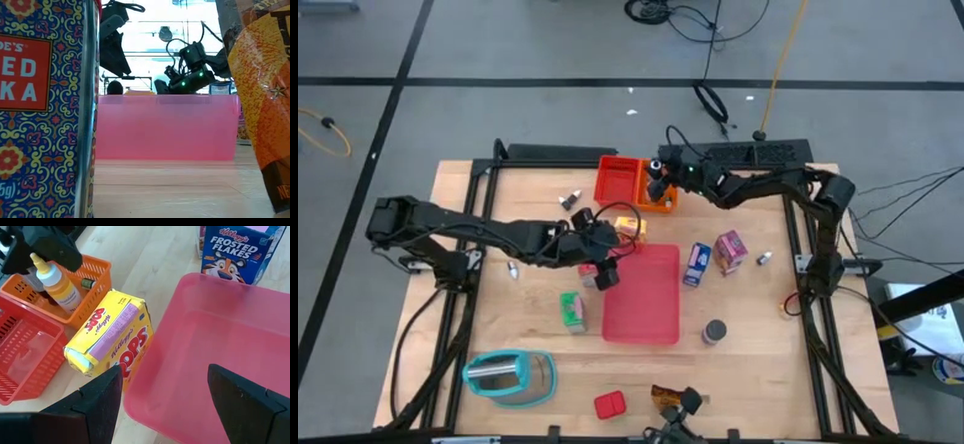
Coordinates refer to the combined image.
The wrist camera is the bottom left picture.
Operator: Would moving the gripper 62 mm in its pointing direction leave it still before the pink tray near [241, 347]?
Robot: yes
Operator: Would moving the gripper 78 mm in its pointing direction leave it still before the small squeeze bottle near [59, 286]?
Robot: yes
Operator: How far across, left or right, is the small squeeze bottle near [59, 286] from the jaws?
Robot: 11.9 cm left
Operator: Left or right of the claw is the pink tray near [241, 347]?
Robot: right
